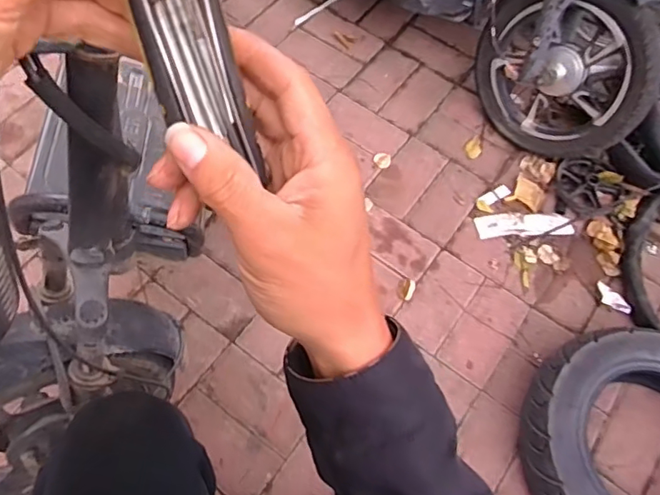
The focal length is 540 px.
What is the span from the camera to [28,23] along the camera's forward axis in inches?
9.34

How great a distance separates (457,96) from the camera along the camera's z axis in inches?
49.66

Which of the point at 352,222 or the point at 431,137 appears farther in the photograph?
the point at 431,137

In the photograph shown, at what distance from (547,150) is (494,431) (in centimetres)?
58.6

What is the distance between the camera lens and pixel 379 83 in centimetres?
125.0

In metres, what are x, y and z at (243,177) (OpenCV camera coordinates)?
(-0.038, -0.030, 0.234)

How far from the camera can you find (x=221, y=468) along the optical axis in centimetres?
85.2

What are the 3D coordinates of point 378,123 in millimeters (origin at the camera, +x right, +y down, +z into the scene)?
(105, -270, 1193)

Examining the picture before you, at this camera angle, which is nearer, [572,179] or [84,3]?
[84,3]

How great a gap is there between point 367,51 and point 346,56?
5.6 cm

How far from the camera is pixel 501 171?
1178mm

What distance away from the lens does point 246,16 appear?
130.6 cm

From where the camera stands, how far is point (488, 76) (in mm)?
1179

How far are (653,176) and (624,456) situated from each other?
0.540 m

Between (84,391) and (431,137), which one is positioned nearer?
(84,391)

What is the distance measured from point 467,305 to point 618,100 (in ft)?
1.518

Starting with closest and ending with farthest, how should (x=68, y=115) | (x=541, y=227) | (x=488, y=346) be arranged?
(x=68, y=115)
(x=488, y=346)
(x=541, y=227)

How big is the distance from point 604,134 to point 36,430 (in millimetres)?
1074

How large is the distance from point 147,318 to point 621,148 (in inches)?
39.19

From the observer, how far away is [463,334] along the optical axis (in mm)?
1012

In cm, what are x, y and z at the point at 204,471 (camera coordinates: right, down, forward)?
(-11.9, 21.2, 50.7)

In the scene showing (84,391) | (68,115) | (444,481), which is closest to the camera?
(444,481)

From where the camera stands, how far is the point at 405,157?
1.165m
